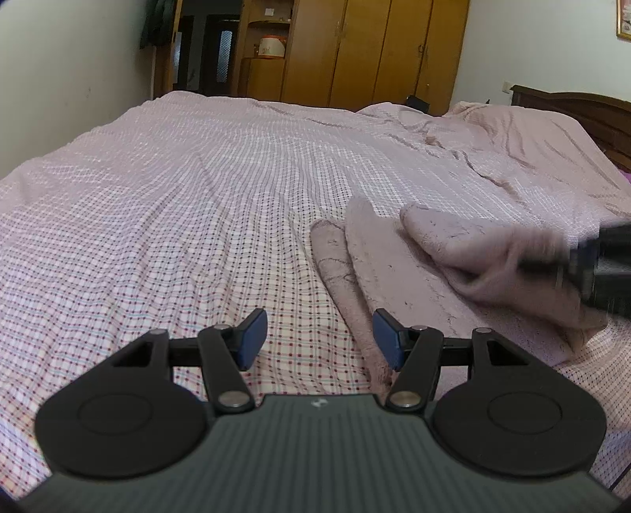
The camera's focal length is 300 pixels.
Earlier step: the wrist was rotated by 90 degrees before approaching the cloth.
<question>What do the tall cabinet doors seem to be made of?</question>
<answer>They seem to be made of wood.</answer>
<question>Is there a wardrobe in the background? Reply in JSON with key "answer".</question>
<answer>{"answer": "yes"}</answer>
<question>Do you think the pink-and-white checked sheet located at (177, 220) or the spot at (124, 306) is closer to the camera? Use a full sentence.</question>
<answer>Weighing the pink-and-white checked sheet located at (177, 220) against the spot at (124, 306) for camera distance, the nearer is the spot at (124, 306).</answer>
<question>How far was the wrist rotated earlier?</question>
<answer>The wrist was rotated by 90 degrees.</answer>
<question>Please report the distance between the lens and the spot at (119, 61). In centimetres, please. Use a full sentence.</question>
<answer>From the lens, the spot at (119, 61) is about 173.6 centimeters away.</answer>
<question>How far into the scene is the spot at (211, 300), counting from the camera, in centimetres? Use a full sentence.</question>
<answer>The depth of the spot at (211, 300) is 19.5 centimeters.</answer>
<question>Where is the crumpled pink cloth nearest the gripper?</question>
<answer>It is lying on top of the checked bed cover.</answer>
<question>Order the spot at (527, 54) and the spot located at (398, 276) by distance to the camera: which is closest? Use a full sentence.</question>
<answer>Checking the spot at (527, 54) against the spot located at (398, 276), the one with less depth is the spot located at (398, 276).</answer>
